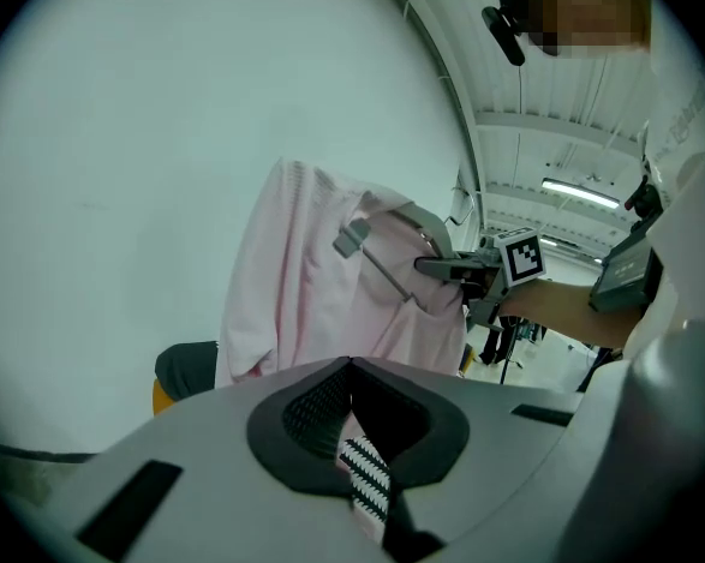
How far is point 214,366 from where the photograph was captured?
45.3 centimetres

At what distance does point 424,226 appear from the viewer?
26.6cm

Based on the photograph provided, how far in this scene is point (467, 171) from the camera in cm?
208.8

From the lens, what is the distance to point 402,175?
0.965 m

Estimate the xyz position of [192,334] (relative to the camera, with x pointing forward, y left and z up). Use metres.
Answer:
(0.429, 0.474, -0.166)

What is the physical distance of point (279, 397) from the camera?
2.59 inches

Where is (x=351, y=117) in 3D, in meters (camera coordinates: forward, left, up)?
(0.581, -0.001, 0.668)

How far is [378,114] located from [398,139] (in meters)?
0.201

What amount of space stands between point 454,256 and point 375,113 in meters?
0.828

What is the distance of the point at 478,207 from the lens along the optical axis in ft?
11.074

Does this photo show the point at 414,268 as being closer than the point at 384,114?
Yes

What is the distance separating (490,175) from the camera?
2314mm

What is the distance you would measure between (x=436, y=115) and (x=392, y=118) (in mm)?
704

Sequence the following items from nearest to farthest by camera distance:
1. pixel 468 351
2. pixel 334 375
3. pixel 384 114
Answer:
1. pixel 334 375
2. pixel 384 114
3. pixel 468 351

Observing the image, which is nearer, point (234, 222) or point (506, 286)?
point (506, 286)

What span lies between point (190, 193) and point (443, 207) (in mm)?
1898

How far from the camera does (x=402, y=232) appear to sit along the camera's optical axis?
27.0 centimetres

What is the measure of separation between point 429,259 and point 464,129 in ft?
8.014

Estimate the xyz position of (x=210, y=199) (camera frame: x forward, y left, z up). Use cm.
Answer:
(37.1, 36.7, 20.9)

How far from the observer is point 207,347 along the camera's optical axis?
457 millimetres

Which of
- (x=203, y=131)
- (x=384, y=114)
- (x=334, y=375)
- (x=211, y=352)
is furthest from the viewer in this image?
(x=384, y=114)

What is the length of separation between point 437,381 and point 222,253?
22.03 inches
